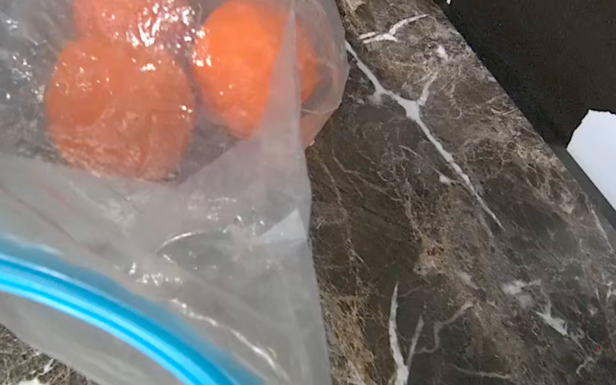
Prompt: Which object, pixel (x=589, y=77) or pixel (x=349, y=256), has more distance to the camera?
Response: Pixel (x=589, y=77)

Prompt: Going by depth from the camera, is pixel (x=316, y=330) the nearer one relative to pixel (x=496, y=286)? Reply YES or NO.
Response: YES

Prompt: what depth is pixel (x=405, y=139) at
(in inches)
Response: 13.5 in

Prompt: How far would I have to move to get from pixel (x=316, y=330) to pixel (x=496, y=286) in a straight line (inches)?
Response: 4.8 in

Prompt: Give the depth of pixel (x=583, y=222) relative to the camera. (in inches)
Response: 13.5 in

